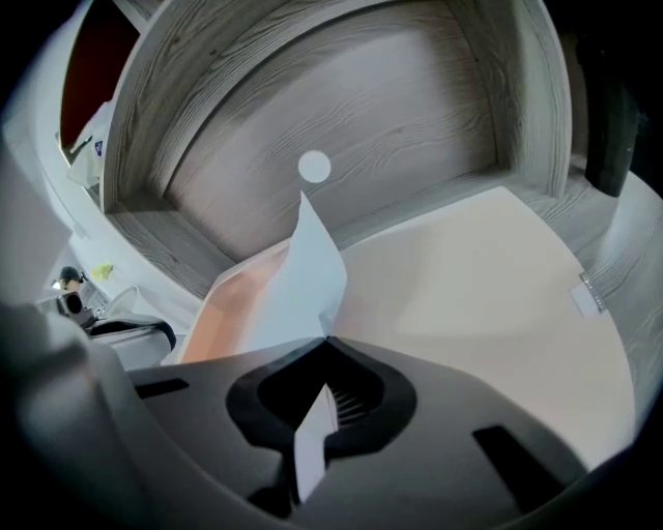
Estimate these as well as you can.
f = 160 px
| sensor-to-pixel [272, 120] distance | 165 mm |
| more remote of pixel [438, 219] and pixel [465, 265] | pixel [438, 219] |
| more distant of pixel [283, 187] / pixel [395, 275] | pixel [283, 187] |
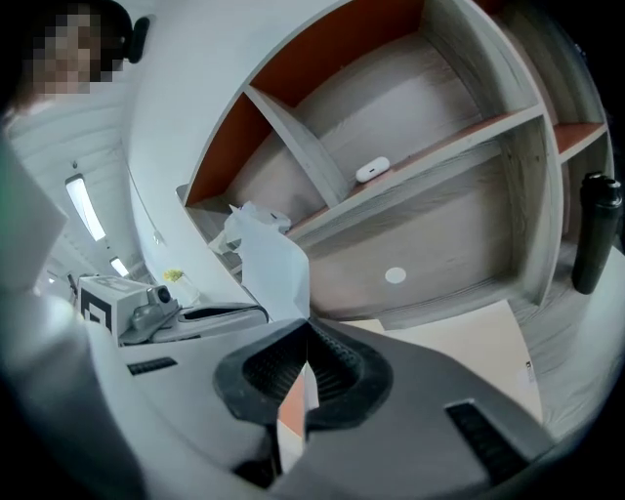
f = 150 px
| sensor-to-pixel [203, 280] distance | 860 mm |
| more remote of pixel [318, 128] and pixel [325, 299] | pixel [325, 299] |
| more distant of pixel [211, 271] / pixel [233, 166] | pixel [211, 271] |
